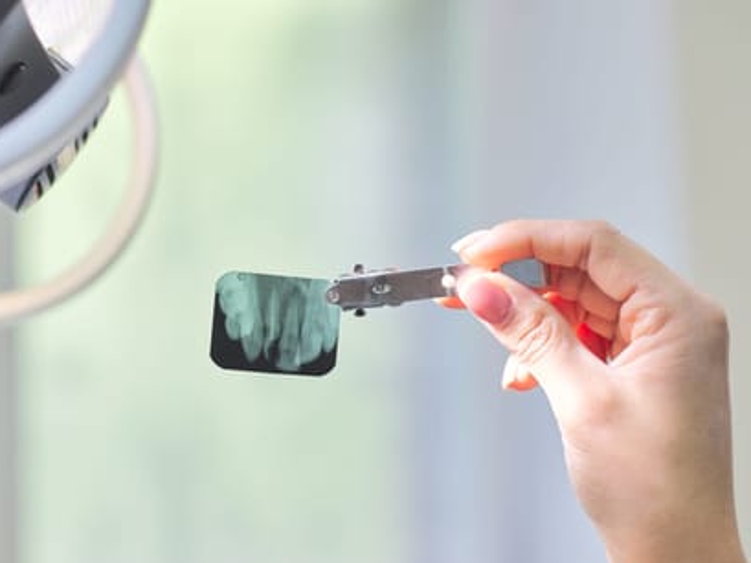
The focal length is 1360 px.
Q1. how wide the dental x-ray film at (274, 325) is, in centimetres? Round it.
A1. Just about 4 cm.

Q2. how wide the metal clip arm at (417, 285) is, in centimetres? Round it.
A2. Just about 1 cm.

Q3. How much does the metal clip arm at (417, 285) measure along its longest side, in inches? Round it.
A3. It comes to about 3 in.

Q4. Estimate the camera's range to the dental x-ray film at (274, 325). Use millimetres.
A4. Approximately 441 mm.

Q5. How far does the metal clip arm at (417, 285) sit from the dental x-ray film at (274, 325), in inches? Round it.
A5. That's roughly 2 in.

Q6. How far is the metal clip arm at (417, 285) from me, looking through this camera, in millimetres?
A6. 427 mm.

